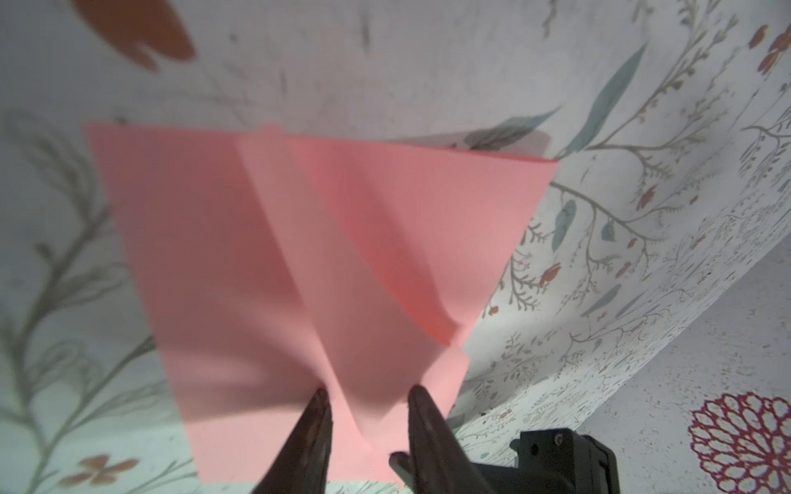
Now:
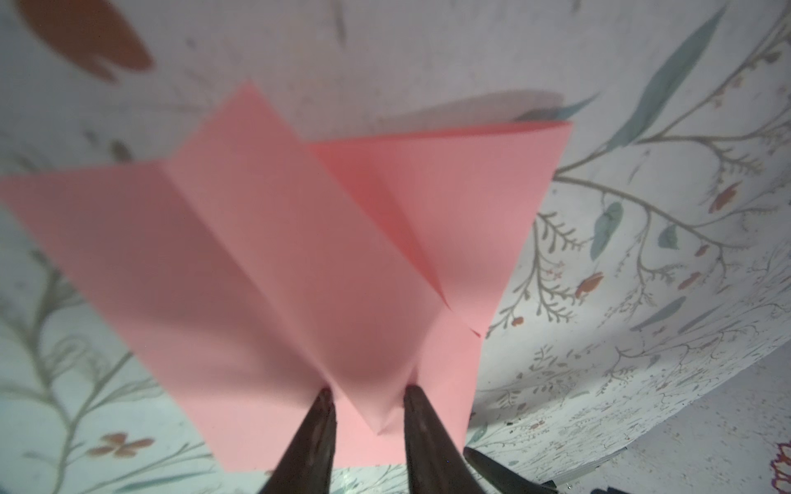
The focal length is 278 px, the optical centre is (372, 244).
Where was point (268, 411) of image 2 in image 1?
[265, 415]
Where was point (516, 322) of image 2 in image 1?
[492, 311]
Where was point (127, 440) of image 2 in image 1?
[109, 463]
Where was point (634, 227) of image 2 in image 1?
[584, 222]
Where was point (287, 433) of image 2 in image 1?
[281, 439]
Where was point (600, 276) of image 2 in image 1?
[558, 266]
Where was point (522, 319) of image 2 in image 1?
[497, 308]
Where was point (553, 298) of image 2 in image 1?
[522, 287]
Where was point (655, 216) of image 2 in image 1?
[599, 212]
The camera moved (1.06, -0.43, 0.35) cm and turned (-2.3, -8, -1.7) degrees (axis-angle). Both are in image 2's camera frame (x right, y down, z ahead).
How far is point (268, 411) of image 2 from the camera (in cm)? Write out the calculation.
Same point in image 1: (265, 415)
Lens distortion: small, but non-square pixels can throw off triangulation
Depth ≈ 8.6 cm
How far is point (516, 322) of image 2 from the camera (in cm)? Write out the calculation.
Same point in image 1: (492, 311)
Lens distortion: small
With the camera's turn undone = (492, 311) rotated by (2.3, 8, 1.7) degrees = (538, 308)
Parallax in x = 538 - 516 = 22 px
Pixels from centre = 538 - 372 = 166 px
Depth = (focal length · move right - pixels from centre · move ahead) / parallax = (278 · 1.06 - 166 · 0.35) / 22 = (294.68 - 58.1) / 22 = 236.58 / 22 = 10.8 cm
